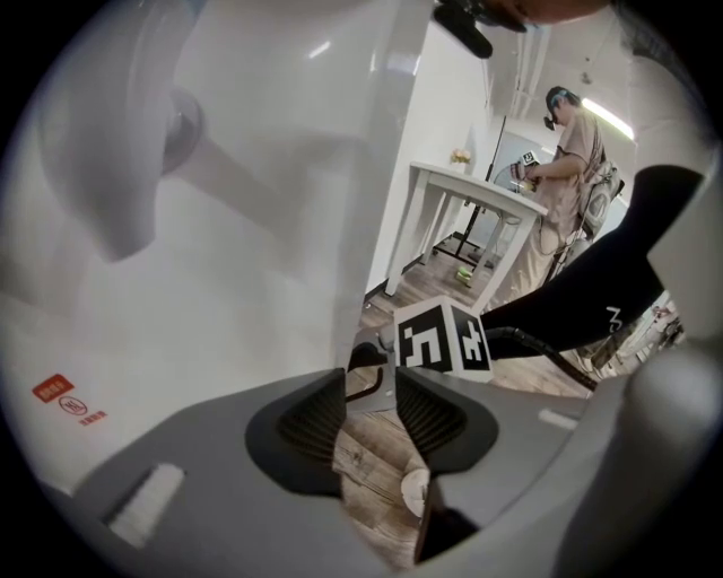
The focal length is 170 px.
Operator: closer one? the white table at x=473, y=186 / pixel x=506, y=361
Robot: the white table at x=473, y=186
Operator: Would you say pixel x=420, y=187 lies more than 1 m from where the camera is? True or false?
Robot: false
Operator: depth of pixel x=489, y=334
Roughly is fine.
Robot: 15 cm
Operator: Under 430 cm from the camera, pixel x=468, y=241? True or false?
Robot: true
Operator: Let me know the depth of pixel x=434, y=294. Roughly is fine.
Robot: 119 cm
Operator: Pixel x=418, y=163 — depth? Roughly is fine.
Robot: 62 cm
